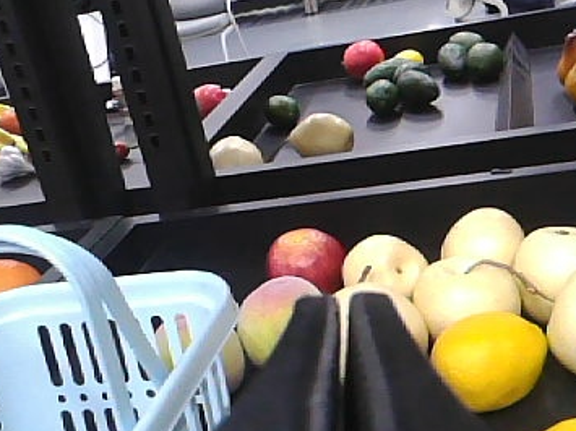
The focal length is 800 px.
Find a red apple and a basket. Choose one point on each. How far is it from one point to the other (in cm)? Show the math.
Red apple: pixel (364, 55), depth ≈ 152.6 cm
Basket: pixel (13, 430), depth ≈ 54.1 cm
Offset across the image ≈ 45.8 cm
Depth offset = 152.6 − 54.1 = 98.5 cm
Straight-line distance = √(offset across the image² + depth offset²) = √(45.8² + 98.5²) = 108.6 cm
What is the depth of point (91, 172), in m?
0.937
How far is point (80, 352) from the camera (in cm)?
53.7
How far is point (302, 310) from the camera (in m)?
0.107
